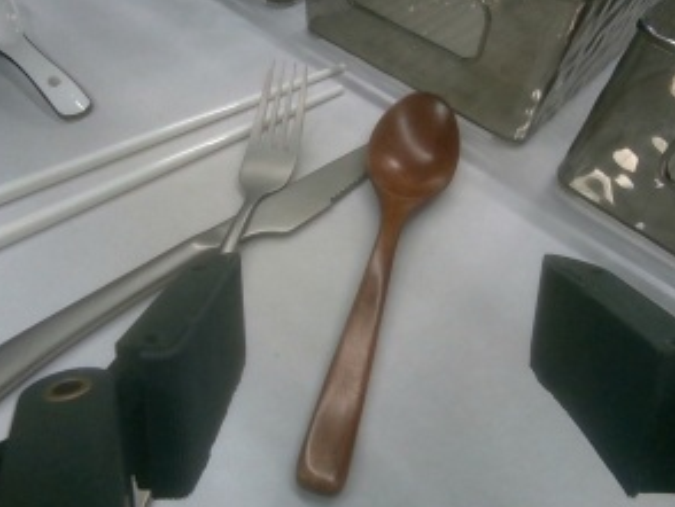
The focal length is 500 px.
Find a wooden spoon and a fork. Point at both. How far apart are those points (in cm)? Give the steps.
Wooden spoon: at (414, 145), depth ≈ 21.9 cm
Fork: at (272, 154), depth ≈ 22.8 cm
Difference in the image plane ≈ 6.4 cm
Depth difference = 22.8 - 21.9 = 0.9 cm
Total distance = √(difference in the image plane² + depth difference²) = √(6.4² + 0.9²) = 6.5 cm
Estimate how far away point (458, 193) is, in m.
0.229
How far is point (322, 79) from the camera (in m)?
0.273
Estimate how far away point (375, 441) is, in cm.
16.3
